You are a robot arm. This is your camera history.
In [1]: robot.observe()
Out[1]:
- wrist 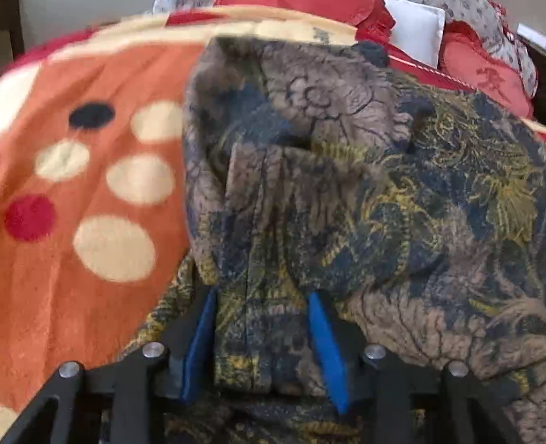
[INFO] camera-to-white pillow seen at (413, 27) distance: 532 millimetres
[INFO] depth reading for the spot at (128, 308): 100 millimetres
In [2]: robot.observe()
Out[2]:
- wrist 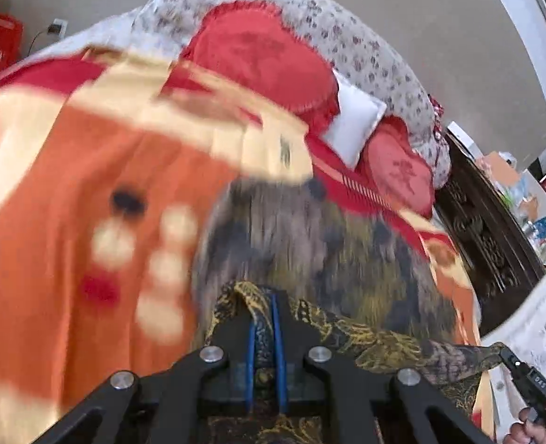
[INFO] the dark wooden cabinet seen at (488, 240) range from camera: 1042 millimetres
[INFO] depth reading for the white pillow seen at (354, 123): 794 millimetres
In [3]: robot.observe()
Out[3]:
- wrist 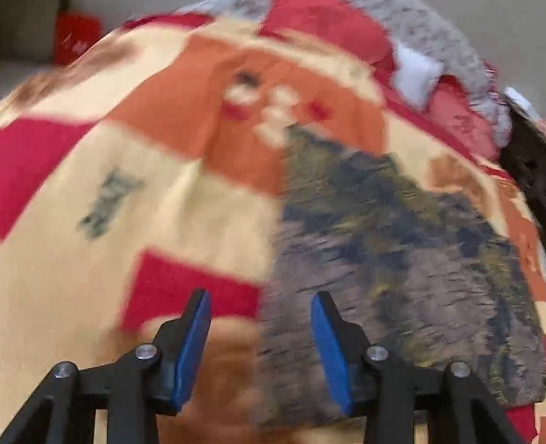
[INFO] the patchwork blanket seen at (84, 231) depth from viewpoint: 144 millimetres
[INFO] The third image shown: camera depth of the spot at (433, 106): 878 millimetres
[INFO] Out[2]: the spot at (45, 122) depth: 197 millimetres
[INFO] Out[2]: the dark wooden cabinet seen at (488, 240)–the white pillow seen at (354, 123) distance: 862 millimetres
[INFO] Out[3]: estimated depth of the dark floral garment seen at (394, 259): 232 millimetres
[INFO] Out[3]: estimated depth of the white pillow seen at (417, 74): 790 millimetres
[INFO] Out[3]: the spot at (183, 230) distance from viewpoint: 181 millimetres
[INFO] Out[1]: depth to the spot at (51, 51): 200 millimetres
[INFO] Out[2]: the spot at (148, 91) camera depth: 310 millimetres
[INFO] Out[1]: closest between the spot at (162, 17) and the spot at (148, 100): The spot at (148, 100)
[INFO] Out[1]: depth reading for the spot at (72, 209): 114 millimetres
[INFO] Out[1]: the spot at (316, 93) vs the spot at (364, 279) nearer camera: The spot at (364, 279)
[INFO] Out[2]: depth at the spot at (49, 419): 97 millimetres
